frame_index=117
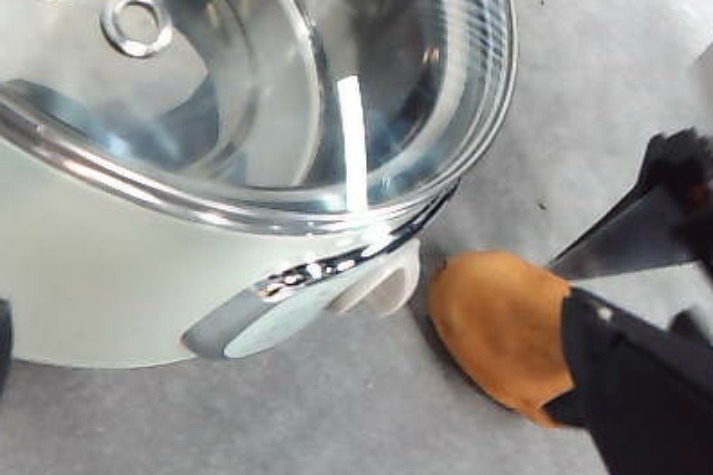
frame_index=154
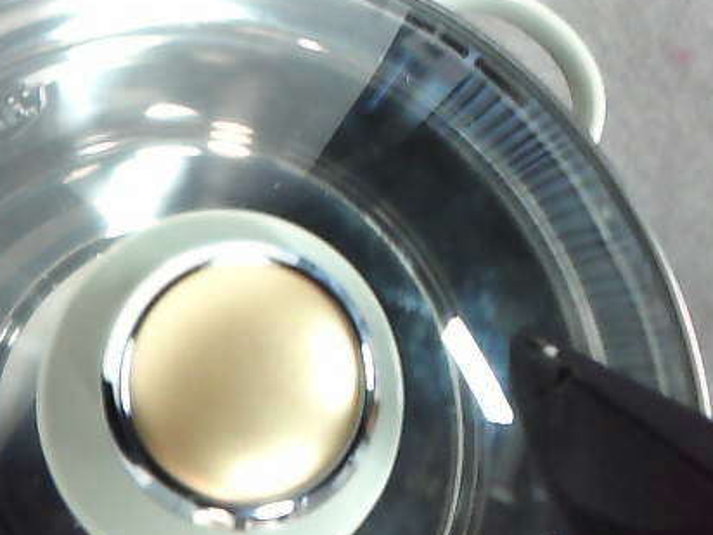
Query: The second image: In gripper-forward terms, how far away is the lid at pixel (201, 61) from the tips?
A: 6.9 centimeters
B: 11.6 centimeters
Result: B
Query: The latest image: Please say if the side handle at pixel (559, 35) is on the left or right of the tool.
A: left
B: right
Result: B
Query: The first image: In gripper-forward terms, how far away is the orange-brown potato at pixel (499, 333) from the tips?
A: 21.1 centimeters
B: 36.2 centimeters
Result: A
